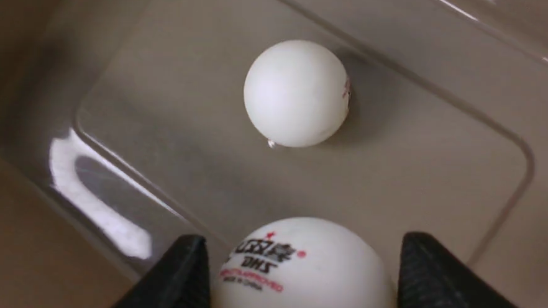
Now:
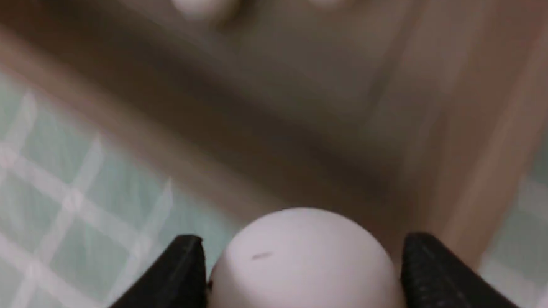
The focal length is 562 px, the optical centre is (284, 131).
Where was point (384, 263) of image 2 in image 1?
on the gripper
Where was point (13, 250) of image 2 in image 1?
out of view
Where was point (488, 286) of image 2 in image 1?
on the gripper
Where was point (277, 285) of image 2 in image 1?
moved
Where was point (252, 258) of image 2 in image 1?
moved
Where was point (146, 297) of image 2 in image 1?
on the gripper
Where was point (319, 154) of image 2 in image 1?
out of view
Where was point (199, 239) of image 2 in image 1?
on the gripper
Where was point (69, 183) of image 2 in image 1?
out of view
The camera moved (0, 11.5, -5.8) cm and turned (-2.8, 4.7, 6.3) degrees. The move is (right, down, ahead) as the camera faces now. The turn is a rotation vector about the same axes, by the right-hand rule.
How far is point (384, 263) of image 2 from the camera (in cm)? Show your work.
In image 1: it moves with the camera, so can't triangulate
Estimated depth ≈ 10.5 cm
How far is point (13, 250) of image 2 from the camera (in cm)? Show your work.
In image 1: out of view, so can't triangulate
Estimated depth ≈ 30.5 cm
